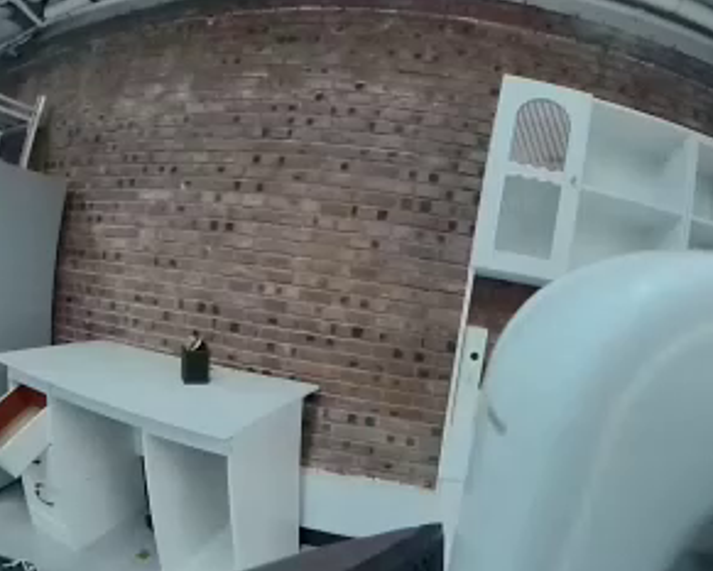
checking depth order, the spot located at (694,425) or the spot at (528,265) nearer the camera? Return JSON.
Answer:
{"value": "spot located at (694,425)"}
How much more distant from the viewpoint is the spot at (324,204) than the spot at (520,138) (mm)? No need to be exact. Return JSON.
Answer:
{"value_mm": 520}
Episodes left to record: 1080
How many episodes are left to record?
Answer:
There are 1080 episodes left to record.
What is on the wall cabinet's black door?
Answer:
The wall cabinet's door is white, not black, and it has an arched panel with diagonal stripes.
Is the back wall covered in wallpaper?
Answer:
No, it's brick.
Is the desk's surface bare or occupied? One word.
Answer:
Occupied
